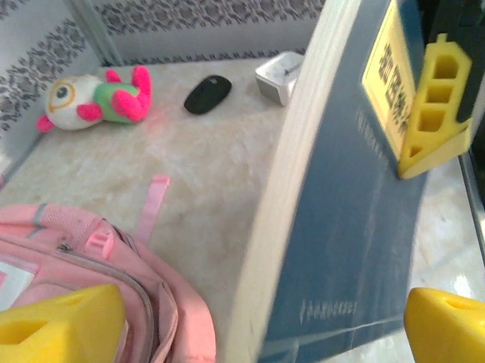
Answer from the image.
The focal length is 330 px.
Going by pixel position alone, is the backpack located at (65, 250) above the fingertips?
yes
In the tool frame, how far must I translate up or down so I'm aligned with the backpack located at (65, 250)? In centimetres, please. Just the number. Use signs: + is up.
-17.7
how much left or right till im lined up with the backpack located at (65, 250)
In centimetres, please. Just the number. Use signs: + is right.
-24.7
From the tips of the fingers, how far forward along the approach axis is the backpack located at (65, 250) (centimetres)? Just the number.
24.5
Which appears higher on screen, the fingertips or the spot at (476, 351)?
the fingertips
